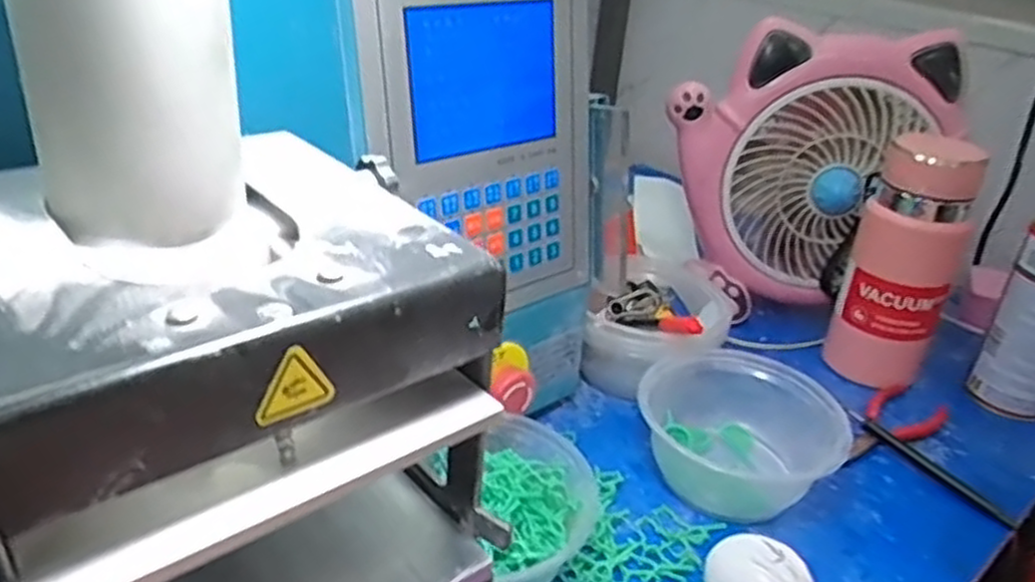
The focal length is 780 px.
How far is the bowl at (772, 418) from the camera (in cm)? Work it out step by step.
Opposite edges: (650, 435), (853, 435)
Real size ≈ 13.9 cm
Size in the image = 853 - 650 = 203 px
Distance = focal length × real size / size in the image = 780 × 13.9 / 203 = 53.4 cm
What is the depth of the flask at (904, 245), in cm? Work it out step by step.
Opposite edges: (943, 135), (871, 388)
Real size ≈ 21.5 cm
Size in the image = √((943 - 871)² + (388 - 135)²) = 263 px
Distance = focal length × real size / size in the image = 780 × 21.5 / 263 = 63.8 cm
